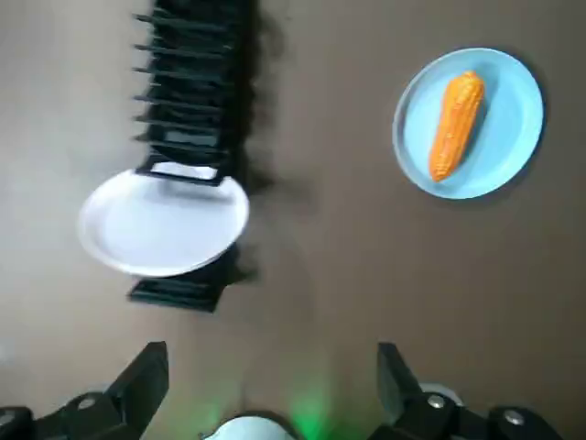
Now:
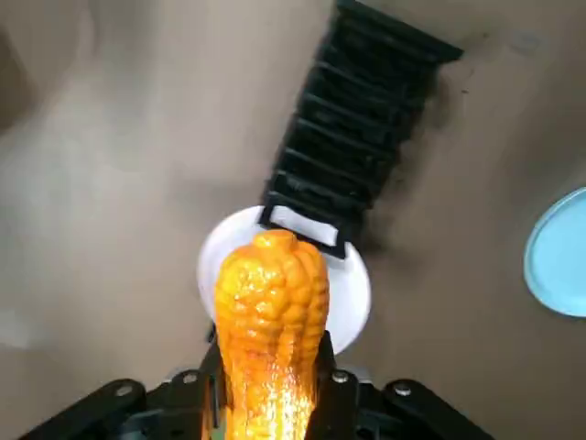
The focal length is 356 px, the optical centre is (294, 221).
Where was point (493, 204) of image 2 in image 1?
[353, 114]
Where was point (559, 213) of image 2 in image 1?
[413, 105]
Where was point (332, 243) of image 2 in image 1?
[210, 178]
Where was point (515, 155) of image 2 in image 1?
[353, 63]
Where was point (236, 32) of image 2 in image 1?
[86, 22]
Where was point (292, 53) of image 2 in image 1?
[136, 27]
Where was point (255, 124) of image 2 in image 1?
[125, 97]
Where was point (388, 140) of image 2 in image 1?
[233, 77]
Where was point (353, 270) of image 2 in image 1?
[237, 200]
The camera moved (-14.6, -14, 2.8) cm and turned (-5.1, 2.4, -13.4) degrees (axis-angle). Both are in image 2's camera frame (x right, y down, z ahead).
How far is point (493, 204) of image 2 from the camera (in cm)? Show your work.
In image 1: (353, 114)
Lens distortion: small
With the camera's turn undone = (353, 114) rotated by (5.1, -2.4, 13.4) degrees = (367, 95)
Parallax in x = 367 - 493 = -126 px
Pixels from centre = 367 - 294 = 73 px
Depth = (focal length * move right - pixels from centre * move ahead) / parallax = (356 * (-14.6) - 73 * 2.8) / (-126) = (-5197.6 - 204.4) / (-126) = -5402 / (-126) = 42.9 cm
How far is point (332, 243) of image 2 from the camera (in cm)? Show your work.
In image 1: (210, 178)
Lens distortion: small
With the camera's turn undone = (210, 178) rotated by (5.1, -2.4, 13.4) degrees = (209, 124)
Parallax in x = 209 - 332 = -123 px
Pixels from centre = 209 - 294 = -85 px
Depth = (focal length * move right - pixels from centre * move ahead) / parallax = (356 * (-14.6) - (-85) * 2.8) / (-123) = (-5197.6 - (-238)) / (-123) = -4959.6 / (-123) = 40.3 cm
